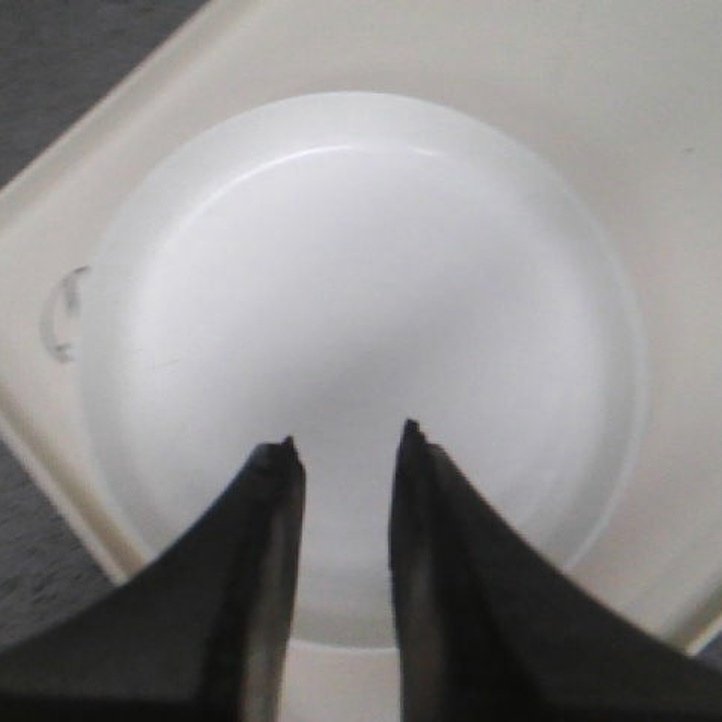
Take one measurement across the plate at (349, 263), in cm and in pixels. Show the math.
Actual span ~ 17.7 cm
Opposite edges: (101, 478), (609, 246)
Span in pixels = sqrt((609 - 101)**2 + (478 - 246)**2) = 558 px
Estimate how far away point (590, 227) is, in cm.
23.2
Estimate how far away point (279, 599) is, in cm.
10.2
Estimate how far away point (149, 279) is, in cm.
26.6
